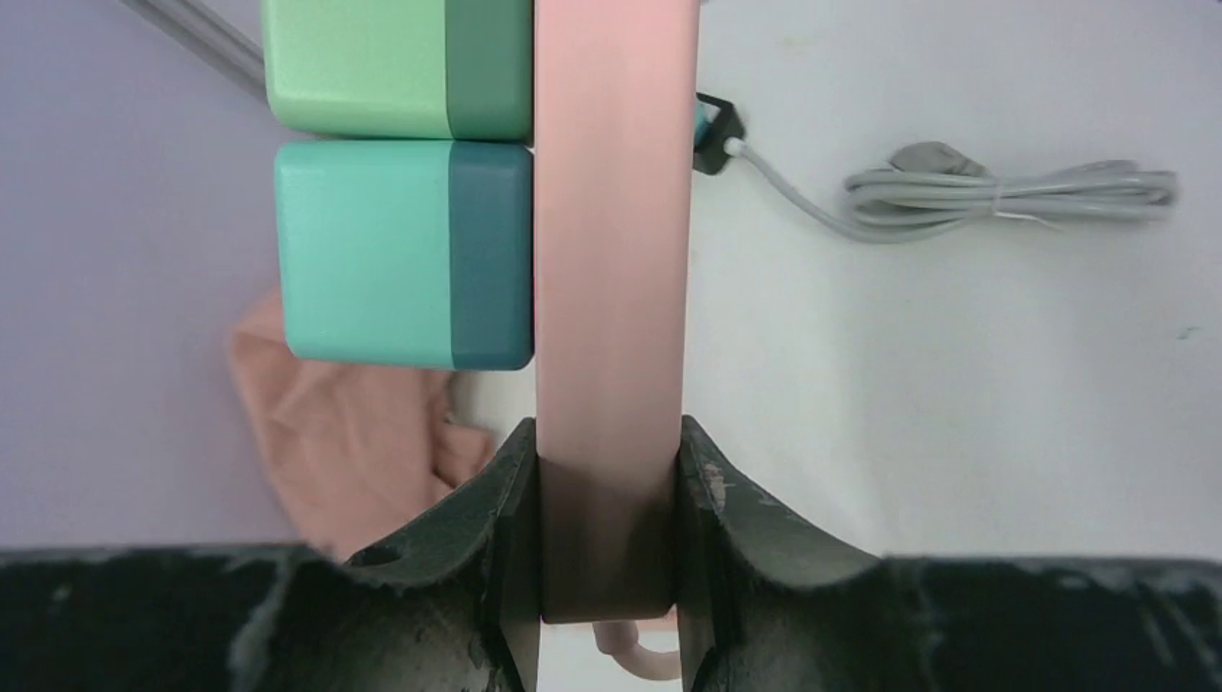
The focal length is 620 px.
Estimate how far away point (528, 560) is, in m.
0.085
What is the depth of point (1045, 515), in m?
0.333
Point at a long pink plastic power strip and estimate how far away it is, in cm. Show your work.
Location: (613, 43)
Endpoints: (536, 311), (683, 311)
Apparent span = 683 − 536 = 147 px
True span ≈ 2.6 cm
Depth = focal length × true span / apparent span = 620 × 2.6 / 147 = 11.0 cm
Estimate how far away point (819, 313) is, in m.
0.424
